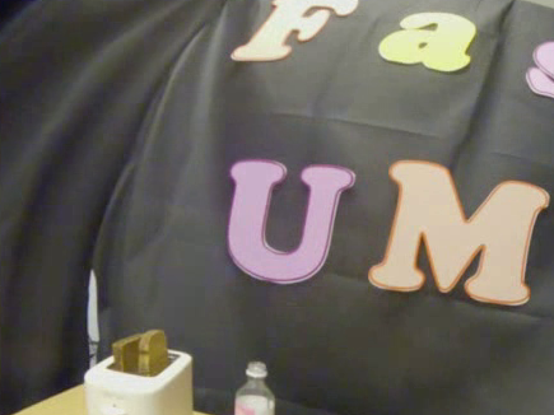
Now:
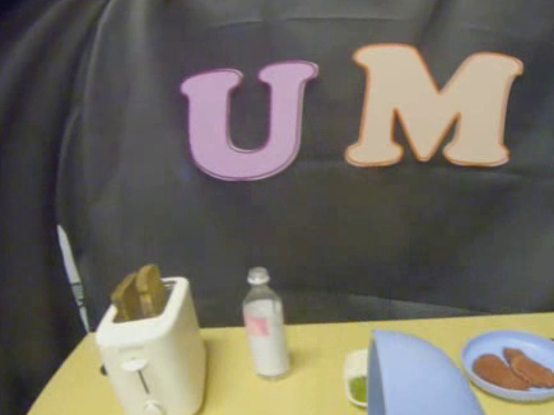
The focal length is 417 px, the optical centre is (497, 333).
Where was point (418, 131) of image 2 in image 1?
[441, 260]
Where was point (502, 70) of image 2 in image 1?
[529, 202]
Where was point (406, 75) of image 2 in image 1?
[436, 198]
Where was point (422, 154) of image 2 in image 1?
[443, 285]
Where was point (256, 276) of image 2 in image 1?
[255, 370]
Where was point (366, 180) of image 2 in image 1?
[386, 304]
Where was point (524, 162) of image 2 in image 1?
[544, 304]
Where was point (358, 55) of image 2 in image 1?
[394, 170]
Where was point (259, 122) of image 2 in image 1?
[294, 225]
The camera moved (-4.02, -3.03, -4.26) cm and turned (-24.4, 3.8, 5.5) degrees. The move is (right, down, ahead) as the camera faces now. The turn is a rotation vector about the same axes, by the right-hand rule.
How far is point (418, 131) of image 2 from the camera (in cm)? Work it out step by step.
In image 1: (441, 260)
Lens distortion: too large to triangulate
Estimated depth ≈ 80.6 cm
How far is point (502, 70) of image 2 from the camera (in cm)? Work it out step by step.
In image 1: (529, 202)
Lens distortion: too large to triangulate
Estimated depth ≈ 76.7 cm
